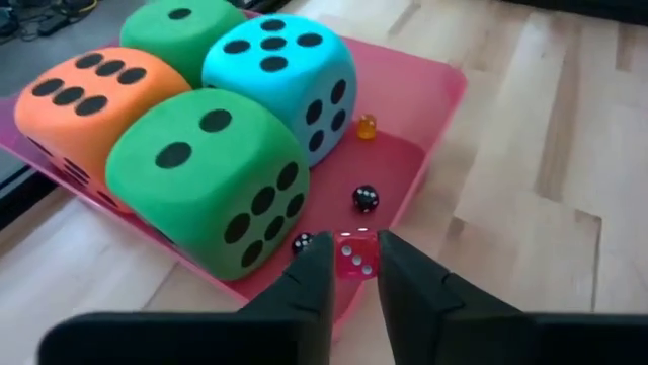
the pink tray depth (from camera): 230 millimetres
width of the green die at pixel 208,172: 102 millimetres
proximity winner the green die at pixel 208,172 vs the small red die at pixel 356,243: the small red die
